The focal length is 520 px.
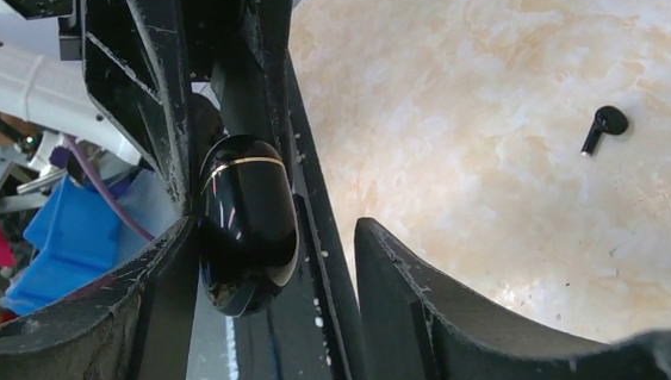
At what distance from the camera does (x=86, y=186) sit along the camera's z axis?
2.885 feet

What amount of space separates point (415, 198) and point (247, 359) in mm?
222

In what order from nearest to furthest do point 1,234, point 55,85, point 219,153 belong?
point 219,153 < point 55,85 < point 1,234

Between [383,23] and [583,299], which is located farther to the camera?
[383,23]

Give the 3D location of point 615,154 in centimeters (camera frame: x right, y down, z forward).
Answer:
(16.1, -2.1, 30.9)

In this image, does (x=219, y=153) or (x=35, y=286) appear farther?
(x=35, y=286)

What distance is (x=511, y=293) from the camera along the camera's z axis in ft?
1.07

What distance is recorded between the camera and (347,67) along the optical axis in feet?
1.81

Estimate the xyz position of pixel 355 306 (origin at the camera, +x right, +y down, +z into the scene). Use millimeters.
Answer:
(15, 93, 420)

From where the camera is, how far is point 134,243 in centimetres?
80.3

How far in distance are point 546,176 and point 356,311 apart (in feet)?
0.58

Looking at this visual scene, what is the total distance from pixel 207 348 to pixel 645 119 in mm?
442

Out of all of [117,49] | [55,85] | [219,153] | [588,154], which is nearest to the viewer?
[219,153]

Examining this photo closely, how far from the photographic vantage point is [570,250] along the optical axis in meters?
0.31

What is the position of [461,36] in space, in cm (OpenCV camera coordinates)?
(10.6, -13.0, 43.8)

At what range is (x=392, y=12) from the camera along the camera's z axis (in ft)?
1.72

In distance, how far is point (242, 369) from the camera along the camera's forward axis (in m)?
0.49

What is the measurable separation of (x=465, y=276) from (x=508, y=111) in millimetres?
122

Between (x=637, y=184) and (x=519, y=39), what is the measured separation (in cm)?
14.7

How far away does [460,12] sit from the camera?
0.45 m

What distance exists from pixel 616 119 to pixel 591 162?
2.8 cm

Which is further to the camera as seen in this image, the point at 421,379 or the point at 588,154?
the point at 588,154

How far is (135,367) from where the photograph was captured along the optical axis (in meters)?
0.08
